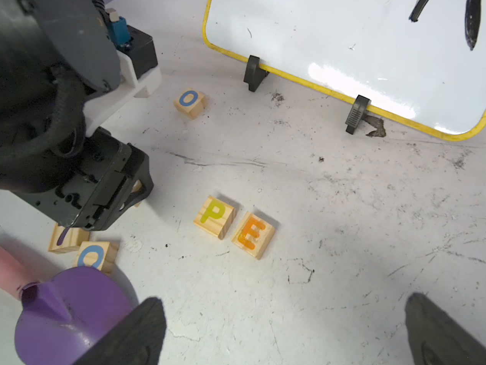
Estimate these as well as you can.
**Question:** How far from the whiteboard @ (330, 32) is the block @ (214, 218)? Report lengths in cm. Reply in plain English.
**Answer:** Straight line: 21.8 centimetres.

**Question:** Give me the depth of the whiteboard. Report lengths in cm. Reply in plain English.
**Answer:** 28.1 centimetres, roughly.

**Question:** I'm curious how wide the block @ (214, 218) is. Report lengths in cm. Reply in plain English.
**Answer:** Roughly 3.4 centimetres.

